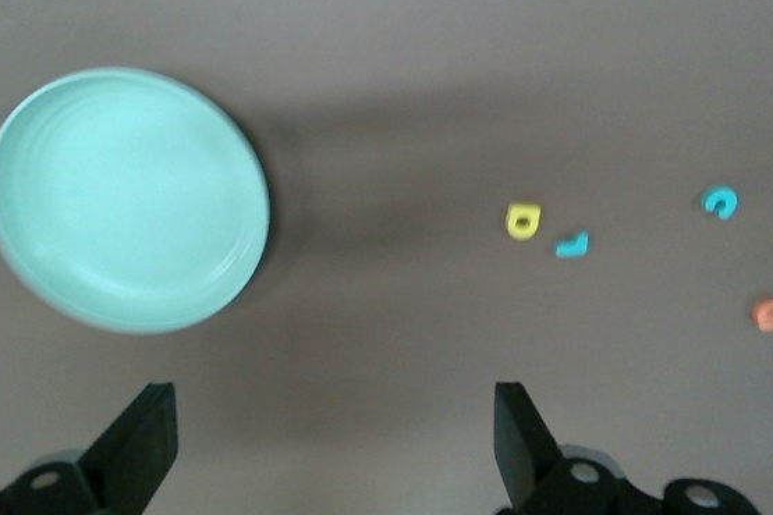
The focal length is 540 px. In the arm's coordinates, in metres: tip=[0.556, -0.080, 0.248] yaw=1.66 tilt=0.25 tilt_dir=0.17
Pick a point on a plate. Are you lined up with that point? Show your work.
Plate: pixel (126, 198)
Going straight down, the gripper lands at: (348, 160)
Error right in the picture ~ -0.167 m
Error up in the picture ~ -0.022 m
Picture right, in the arm's axes = (cos(yaw), sin(yaw)) = (cos(1.66), sin(1.66)) = (-0.089, 0.996)
Picture up, in the arm's axes = (-sin(yaw), cos(yaw)) = (-0.996, -0.089)
Move = error right * picture right + error up * picture up = -0.167 * (-0.089, 0.996) + (-0.022) * (-0.996, -0.089) = (0.037, -0.164) m
New position = tip + move = (0.556, -0.080) + (0.037, -0.164) = (0.593, -0.244) m
Distance to move = sqrt(0.037**2 + (-0.164)**2) = 0.168 m
Lined up (within 0.02 m)? 0.168 >= 0.02, so no
